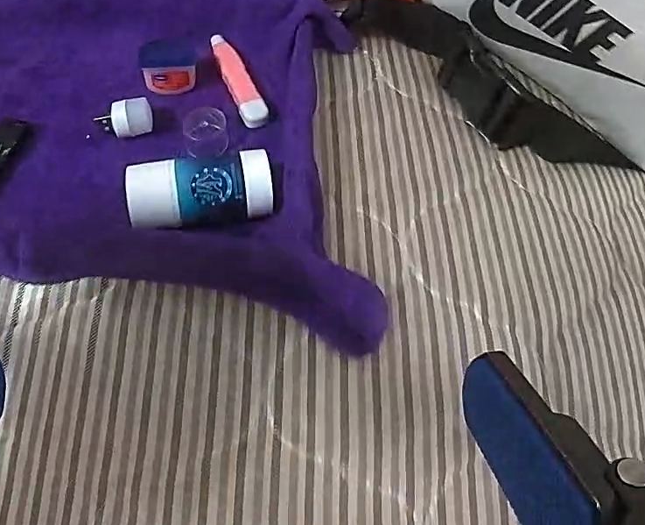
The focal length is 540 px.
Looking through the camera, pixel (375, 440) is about 24.9 centimetres away.
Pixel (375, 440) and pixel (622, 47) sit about 28.5 centimetres from each other.
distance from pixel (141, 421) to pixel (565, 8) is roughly 35.7 centimetres
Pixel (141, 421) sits 24.0 centimetres from the camera.
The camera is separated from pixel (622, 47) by 29.8 centimetres.
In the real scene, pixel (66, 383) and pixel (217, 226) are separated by 11.5 centimetres, point to point.
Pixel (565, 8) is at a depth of 30.8 centimetres.
